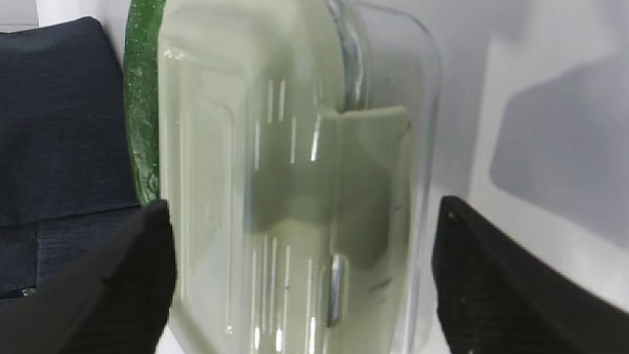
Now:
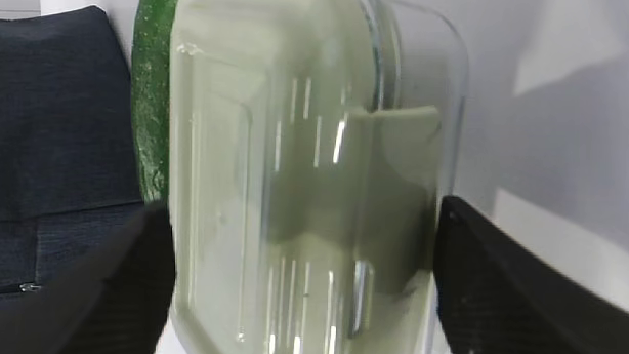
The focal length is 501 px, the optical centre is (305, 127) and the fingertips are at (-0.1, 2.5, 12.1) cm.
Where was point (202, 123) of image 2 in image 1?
[189, 125]
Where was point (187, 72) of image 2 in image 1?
[174, 76]
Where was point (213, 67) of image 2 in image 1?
[197, 71]
